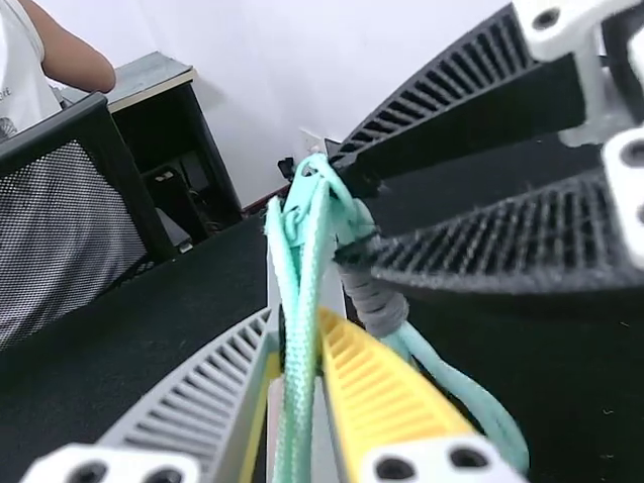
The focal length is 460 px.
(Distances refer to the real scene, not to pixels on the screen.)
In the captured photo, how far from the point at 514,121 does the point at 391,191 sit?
1.438 ft

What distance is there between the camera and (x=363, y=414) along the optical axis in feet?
0.313

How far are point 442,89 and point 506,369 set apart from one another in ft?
0.783

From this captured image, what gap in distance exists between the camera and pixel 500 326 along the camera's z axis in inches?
13.95

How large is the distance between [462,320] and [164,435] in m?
0.319

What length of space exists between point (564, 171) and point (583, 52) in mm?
398

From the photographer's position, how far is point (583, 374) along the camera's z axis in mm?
300

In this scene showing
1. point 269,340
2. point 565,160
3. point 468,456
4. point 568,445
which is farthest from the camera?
point 565,160

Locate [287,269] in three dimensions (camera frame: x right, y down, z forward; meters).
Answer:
(-0.011, 0.009, 0.141)

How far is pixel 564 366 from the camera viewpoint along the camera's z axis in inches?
12.17

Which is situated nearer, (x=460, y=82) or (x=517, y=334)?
(x=460, y=82)

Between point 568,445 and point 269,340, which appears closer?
point 269,340

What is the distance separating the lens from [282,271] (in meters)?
0.142

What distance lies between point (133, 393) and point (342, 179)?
1.308 ft

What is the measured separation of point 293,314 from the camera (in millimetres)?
133

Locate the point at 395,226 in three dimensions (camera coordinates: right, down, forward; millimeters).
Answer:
(84, -17, 519)

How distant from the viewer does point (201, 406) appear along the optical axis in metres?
0.099

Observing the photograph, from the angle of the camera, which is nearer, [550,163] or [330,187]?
[330,187]

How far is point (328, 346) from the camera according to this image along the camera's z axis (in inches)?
4.82

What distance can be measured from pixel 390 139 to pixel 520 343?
0.785 ft

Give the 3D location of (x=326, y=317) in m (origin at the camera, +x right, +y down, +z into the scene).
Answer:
(0.001, 0.023, 0.137)

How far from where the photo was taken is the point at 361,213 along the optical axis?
0.173 m

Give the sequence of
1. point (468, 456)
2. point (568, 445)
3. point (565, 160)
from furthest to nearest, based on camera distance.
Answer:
point (565, 160) → point (568, 445) → point (468, 456)
